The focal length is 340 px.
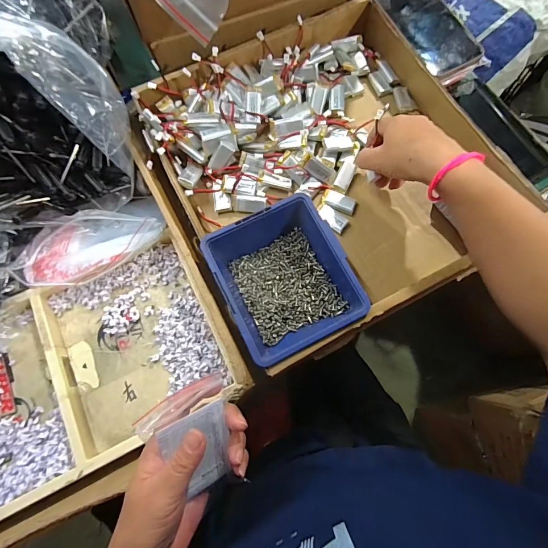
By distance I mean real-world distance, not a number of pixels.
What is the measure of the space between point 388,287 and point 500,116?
0.301 meters

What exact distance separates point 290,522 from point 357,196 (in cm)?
33.6

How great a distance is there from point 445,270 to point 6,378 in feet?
1.515

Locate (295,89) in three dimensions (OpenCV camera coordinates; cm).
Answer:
(2.9, -24.0, 43.1)

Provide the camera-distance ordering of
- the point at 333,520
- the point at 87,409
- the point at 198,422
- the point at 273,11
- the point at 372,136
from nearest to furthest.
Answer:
1. the point at 333,520
2. the point at 198,422
3. the point at 87,409
4. the point at 372,136
5. the point at 273,11

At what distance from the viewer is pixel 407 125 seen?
1.045 ft

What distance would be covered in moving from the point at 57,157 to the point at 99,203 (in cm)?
5.9

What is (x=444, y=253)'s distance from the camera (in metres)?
0.386

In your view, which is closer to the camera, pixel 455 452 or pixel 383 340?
pixel 455 452

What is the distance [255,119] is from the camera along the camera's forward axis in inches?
16.69

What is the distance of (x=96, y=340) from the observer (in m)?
0.368

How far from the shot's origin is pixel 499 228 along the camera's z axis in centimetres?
26.0

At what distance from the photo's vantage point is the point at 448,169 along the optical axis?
0.278 meters

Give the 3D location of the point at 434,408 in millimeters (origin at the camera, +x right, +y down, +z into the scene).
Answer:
(450, 375, 936)

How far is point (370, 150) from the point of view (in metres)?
0.343

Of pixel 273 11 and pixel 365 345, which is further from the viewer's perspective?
pixel 365 345

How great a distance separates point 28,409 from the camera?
350 millimetres

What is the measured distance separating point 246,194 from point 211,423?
25.2 centimetres

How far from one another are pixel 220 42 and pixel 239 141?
163 millimetres

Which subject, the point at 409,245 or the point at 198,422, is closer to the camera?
the point at 198,422

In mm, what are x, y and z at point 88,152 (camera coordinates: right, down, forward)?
(-194, -128, 356)

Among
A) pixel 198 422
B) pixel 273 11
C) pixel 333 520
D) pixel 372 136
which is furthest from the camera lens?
pixel 273 11

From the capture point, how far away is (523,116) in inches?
39.38
